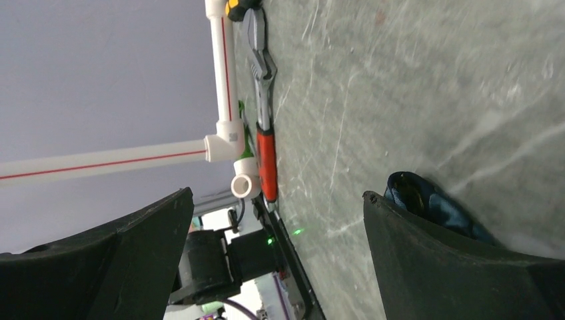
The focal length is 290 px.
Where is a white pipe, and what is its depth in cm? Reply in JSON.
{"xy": [57, 168], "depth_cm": 29.8}
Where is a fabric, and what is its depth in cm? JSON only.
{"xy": [412, 193], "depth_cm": 12.9}
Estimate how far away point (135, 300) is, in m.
0.092
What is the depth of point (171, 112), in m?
0.531
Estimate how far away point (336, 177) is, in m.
0.213
